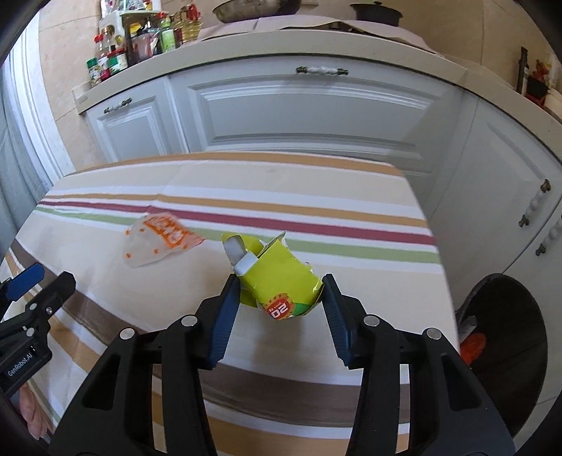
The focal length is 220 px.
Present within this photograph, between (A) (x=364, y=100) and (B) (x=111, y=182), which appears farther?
(A) (x=364, y=100)

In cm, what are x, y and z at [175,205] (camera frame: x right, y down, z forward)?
(-11.3, -2.2, 21.2)

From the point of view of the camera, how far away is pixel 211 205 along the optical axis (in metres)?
0.21

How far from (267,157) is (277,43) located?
12.75 inches

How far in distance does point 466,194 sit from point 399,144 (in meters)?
0.25

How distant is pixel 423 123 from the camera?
45.9 centimetres

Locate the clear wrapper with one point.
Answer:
(160, 240)

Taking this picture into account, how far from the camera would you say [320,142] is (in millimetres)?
554

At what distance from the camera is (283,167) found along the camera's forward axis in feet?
0.82

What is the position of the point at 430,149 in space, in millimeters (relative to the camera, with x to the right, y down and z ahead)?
(450, -233, 510)

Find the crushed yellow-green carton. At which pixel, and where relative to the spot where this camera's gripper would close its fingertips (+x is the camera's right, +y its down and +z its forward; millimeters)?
(281, 281), offset (-1, -11, -29)

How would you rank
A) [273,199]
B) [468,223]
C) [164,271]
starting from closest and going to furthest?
1. [164,271]
2. [273,199]
3. [468,223]

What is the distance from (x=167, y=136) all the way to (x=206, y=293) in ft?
1.93

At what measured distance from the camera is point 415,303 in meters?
0.13

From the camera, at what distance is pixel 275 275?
0.10m

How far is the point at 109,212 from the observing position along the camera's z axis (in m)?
0.21

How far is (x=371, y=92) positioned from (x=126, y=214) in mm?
558

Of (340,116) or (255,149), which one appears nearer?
(340,116)

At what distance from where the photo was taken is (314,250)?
16.7cm
